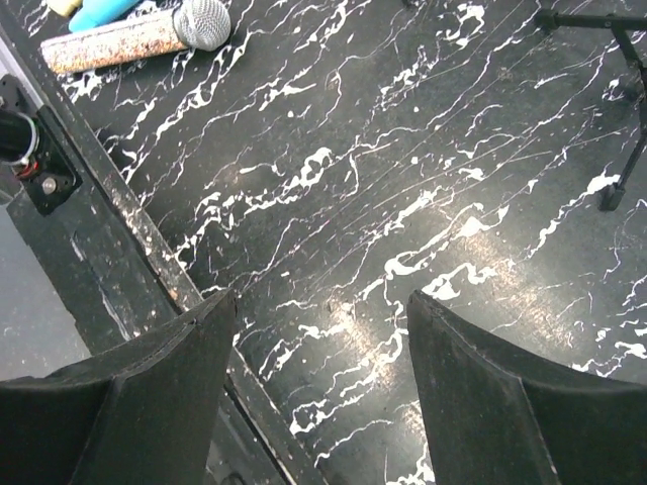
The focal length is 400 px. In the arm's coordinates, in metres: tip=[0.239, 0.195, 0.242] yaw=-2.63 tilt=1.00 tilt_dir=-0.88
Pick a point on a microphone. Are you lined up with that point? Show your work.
Microphone: pixel (198, 24)
Going straight down, the gripper lands at: (390, 293)
Offset right in the image ≈ -0.179 m
Offset up in the image ≈ 0.267 m
Image right, in the arm's axes = (cos(yaw), sin(yaw)) = (cos(-2.63), sin(-2.63)) = (-0.872, -0.490)
Image up, in the arm's axes = (-sin(yaw), cos(yaw)) = (0.490, -0.872)
Move = offset right × image right + offset up × image up = -0.179 × (-0.872, -0.490) + 0.267 × (0.490, -0.872) = (0.287, -0.145) m
New position = tip + move = (0.239, 0.195) + (0.287, -0.145) = (0.526, 0.050) m
Distance to move = √(0.287² + (-0.145)²) = 0.322 m
Lined up (within 0.02 m)? 0.322 ≥ 0.02, so no
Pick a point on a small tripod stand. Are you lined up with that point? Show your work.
Small tripod stand: pixel (547, 19)
Going straight down, the gripper lands at: (390, 293)
Offset right in the image ≈ 0.141 m
Offset up in the image ≈ 0.233 m
Image right, in the arm's axes = (cos(yaw), sin(yaw)) = (cos(-2.63), sin(-2.63)) = (-0.872, -0.490)
Image up, in the arm's axes = (-sin(yaw), cos(yaw)) = (0.490, -0.872)
Move = offset right × image right + offset up × image up = 0.141 × (-0.872, -0.490) + 0.233 × (0.490, -0.872) = (-0.009, -0.272) m
New position = tip + move = (0.239, 0.195) + (-0.009, -0.272) = (0.230, -0.077) m
Distance to move = √((-0.009)² + (-0.272)²) = 0.272 m
Lined up (within 0.02 m)? 0.272 ≥ 0.02, so no
